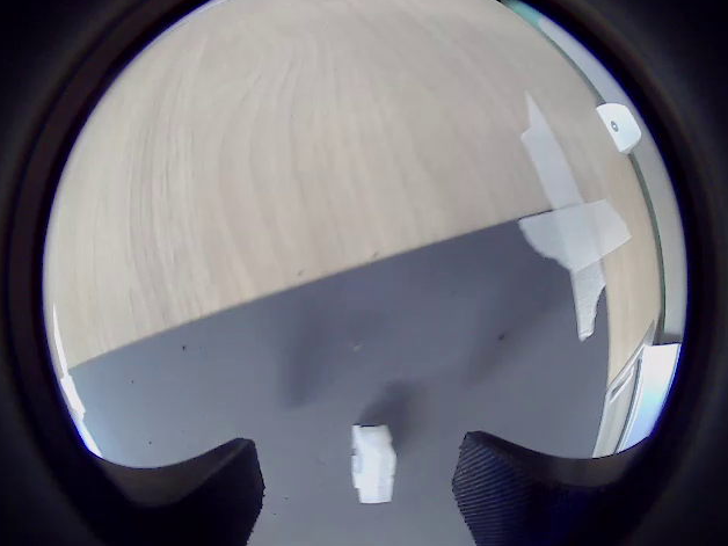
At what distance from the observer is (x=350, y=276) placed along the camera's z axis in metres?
0.109

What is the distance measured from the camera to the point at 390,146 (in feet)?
0.376

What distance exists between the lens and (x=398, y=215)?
11.3 cm

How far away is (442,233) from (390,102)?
0.193 feet

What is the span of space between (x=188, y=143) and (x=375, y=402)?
129mm

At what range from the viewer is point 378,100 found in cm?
11.6

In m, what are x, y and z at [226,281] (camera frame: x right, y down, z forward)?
(-0.047, 0.003, 0.105)

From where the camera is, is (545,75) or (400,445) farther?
(545,75)

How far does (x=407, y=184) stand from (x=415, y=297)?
40 millimetres

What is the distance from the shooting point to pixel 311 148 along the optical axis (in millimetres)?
111

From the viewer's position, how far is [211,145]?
0.351 feet

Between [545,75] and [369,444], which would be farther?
[545,75]

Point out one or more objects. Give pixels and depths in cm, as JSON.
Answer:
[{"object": "terminal", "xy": [373, 463], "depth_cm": 8.7}]

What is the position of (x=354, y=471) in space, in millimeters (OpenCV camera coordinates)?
(-4, 75, 102)

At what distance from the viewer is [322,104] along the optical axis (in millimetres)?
113

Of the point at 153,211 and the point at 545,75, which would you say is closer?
the point at 153,211

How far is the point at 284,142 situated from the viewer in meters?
0.110
